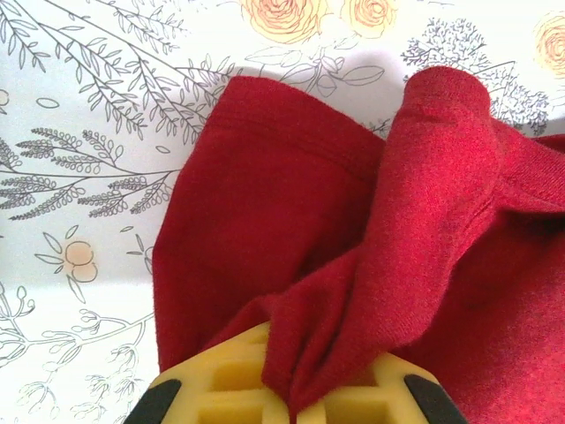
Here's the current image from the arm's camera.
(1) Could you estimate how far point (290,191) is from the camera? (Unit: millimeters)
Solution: Seen from the camera, point (290,191) lies at a depth of 139 mm.
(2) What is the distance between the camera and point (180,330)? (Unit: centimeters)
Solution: Point (180,330) is at a depth of 12.4 cm.
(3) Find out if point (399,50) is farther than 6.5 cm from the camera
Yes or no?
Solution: yes
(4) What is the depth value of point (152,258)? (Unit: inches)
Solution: Relative to the camera, point (152,258) sits at a depth of 5.4 in.
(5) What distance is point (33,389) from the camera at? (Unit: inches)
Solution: Point (33,389) is at a depth of 5.4 in.
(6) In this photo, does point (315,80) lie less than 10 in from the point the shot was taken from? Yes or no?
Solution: yes
